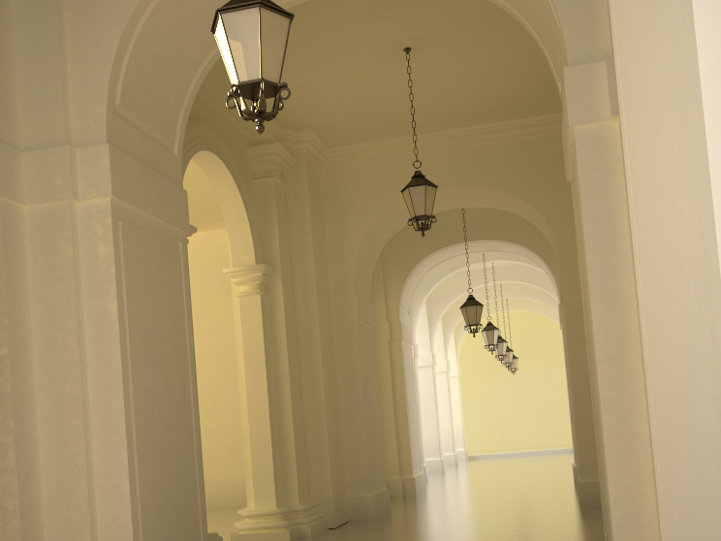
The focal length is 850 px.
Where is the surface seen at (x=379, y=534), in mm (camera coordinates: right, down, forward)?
(280, 3923, 12268)

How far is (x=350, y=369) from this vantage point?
14935 millimetres

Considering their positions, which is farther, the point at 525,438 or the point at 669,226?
the point at 525,438

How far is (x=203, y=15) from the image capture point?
25.8 feet

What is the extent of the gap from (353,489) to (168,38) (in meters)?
9.13

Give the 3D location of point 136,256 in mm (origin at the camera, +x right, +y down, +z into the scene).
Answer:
(-1873, -109, 7189)

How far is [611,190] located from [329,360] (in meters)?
9.11

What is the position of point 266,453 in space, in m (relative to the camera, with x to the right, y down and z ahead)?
(-1.44, 2.80, 12.85)

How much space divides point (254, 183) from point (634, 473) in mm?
9444

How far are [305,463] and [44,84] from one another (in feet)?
26.6

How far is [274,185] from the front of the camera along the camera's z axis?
1392cm

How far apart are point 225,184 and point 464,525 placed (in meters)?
6.26

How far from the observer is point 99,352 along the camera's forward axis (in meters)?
6.72

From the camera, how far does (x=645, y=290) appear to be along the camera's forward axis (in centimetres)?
264

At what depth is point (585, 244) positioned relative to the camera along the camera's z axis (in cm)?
601

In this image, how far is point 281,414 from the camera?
1326 centimetres

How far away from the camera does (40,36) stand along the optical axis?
7.17 meters

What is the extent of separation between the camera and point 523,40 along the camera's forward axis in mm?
11875

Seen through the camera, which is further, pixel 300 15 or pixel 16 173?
pixel 300 15

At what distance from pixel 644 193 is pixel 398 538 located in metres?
10.0

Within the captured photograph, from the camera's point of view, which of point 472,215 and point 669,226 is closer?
point 669,226

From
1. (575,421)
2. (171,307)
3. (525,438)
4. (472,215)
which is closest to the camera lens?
(171,307)

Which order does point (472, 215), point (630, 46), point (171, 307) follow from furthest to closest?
point (472, 215) > point (171, 307) > point (630, 46)
